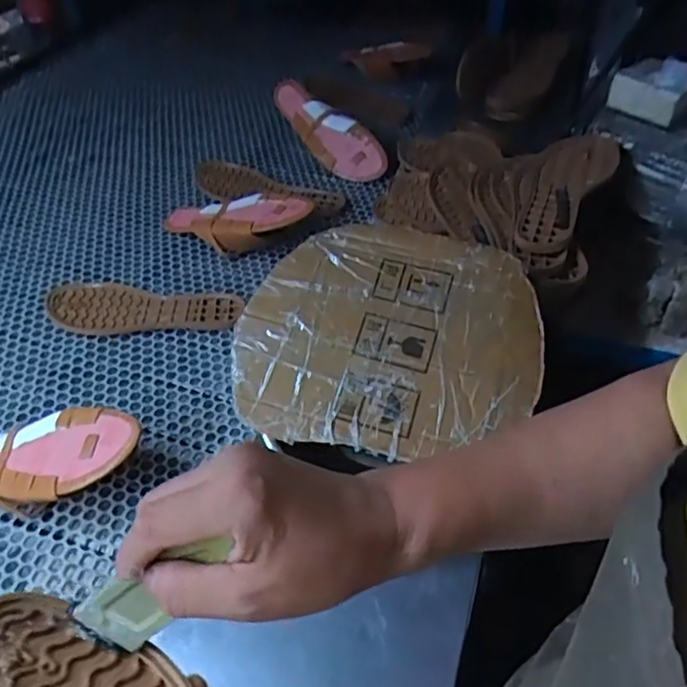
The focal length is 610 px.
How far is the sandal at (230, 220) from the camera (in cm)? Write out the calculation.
Opposite edges: (170, 232), (313, 204)
True size: about 20.0 cm
Apparent size = sqrt((313 - 170)^2 + (232 - 204)^2) = 146 px
Distance from the camera = focal length * true size / apparent size = 610 * 20.0 / 146 = 83.6 cm
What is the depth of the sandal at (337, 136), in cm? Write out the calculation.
Opposite edges: (274, 89), (382, 175)
True size: about 22.0 cm
Apparent size = sqrt((382 - 274)^2 + (175 - 89)^2) = 138 px
Distance from the camera = focal length * true size / apparent size = 610 * 22.0 / 138 = 97.2 cm
